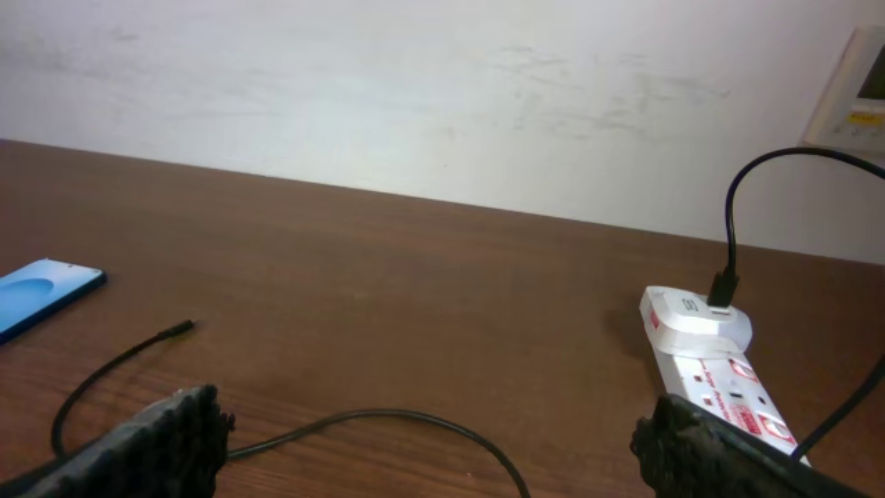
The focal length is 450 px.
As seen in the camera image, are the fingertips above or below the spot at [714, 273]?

below

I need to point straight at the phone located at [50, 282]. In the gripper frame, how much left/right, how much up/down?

left 13.4 in, then down 4.6 in

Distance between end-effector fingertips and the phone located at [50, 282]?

17.6 in

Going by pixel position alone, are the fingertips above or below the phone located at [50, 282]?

below

